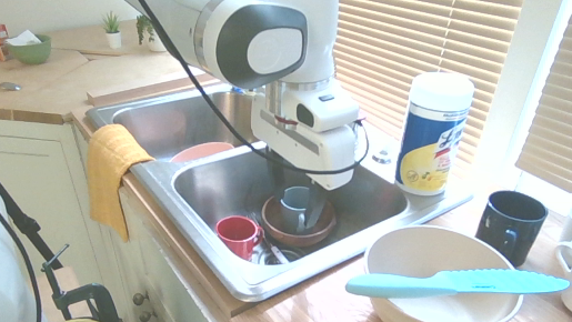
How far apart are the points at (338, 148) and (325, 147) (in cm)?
1.7
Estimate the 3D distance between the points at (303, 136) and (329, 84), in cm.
7.1
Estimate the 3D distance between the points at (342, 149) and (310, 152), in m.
0.048
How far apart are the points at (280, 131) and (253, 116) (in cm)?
7.3
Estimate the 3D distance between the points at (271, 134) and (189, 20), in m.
0.206
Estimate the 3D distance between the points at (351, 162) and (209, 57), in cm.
21.4
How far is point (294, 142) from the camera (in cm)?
58.8
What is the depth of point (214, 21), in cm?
44.4
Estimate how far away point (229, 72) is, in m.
0.455
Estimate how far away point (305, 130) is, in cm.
53.9
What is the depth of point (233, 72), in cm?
45.4
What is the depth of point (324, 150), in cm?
52.4
